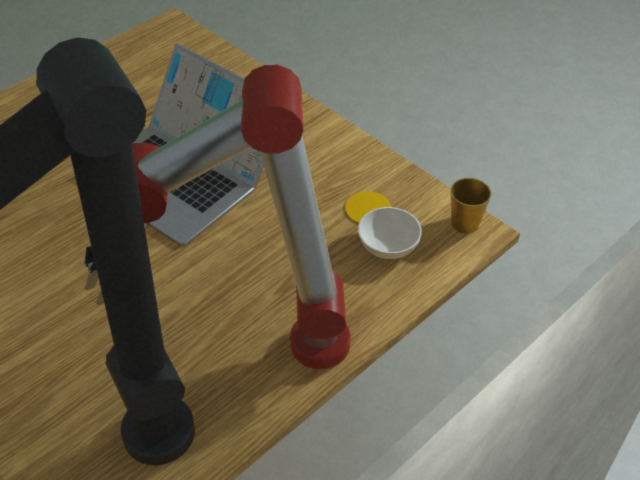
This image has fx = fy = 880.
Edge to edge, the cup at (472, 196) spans 0.2 ft.
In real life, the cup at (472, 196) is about 0.4 ft long.
